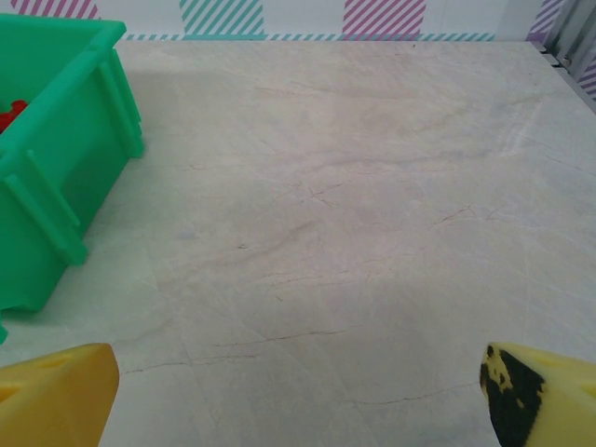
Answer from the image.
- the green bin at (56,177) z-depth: 0.180 m
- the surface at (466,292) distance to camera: 0.194 m
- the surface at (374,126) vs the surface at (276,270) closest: the surface at (276,270)
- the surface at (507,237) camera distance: 0.218 m
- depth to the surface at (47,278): 0.185 m
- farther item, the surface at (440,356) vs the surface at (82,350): the surface at (440,356)
